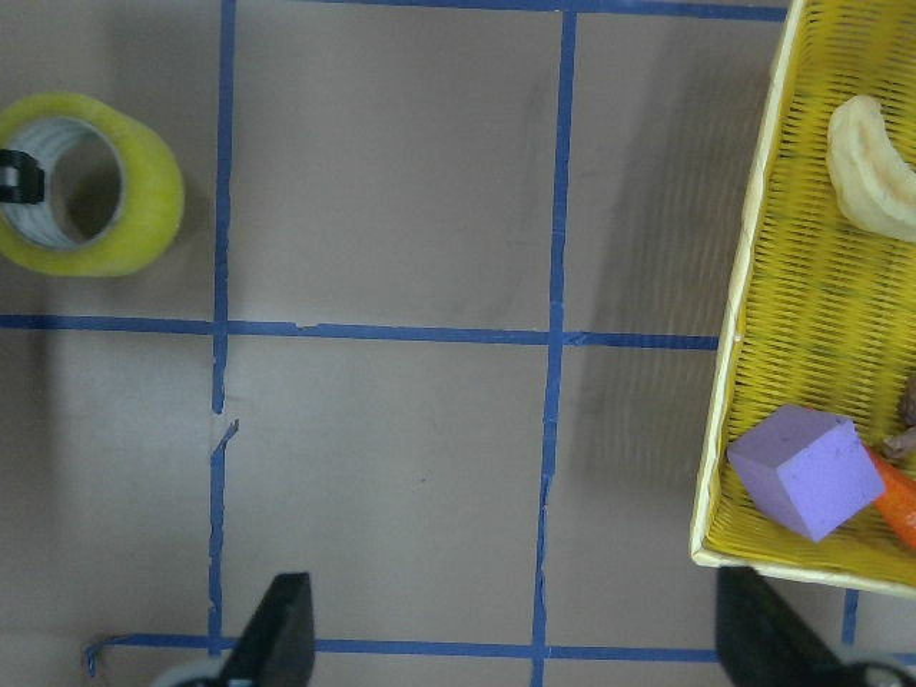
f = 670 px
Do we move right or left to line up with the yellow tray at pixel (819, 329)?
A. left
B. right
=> B
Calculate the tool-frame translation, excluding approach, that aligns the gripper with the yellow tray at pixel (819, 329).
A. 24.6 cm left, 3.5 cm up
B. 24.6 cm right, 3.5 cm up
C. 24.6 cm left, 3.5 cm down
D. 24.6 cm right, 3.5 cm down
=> B
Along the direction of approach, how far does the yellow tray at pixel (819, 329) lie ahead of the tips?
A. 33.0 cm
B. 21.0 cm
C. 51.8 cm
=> A
